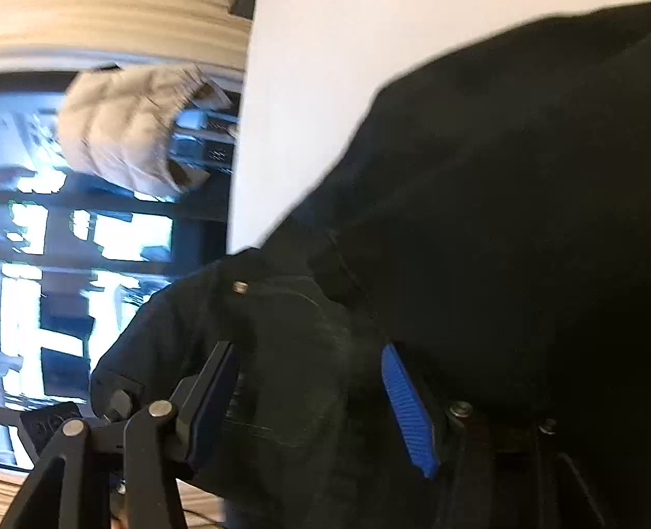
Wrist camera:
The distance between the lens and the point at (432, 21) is 16.1 cm.
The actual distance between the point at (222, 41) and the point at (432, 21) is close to 167.2 cm.
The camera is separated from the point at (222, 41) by 133.5 cm.
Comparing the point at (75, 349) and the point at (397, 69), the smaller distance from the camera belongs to the point at (397, 69).
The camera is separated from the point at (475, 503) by 4.9 cm.
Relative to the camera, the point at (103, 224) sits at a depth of 195.4 cm.
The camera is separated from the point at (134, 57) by 112.6 cm.
